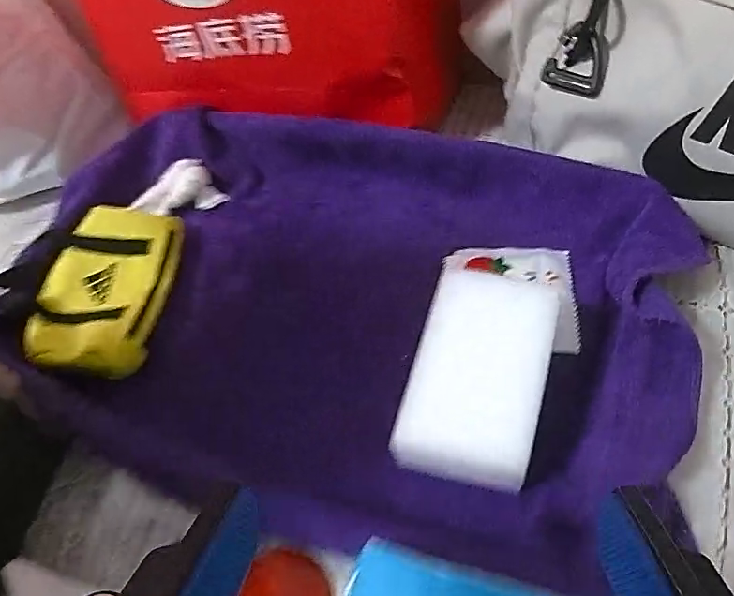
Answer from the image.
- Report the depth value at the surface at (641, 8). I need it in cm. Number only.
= 22.6
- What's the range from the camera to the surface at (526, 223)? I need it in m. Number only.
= 0.290
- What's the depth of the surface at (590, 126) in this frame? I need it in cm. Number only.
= 26.6
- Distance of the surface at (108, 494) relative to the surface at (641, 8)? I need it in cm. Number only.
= 34.0
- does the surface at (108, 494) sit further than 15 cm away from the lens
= yes
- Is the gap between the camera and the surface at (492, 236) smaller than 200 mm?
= no
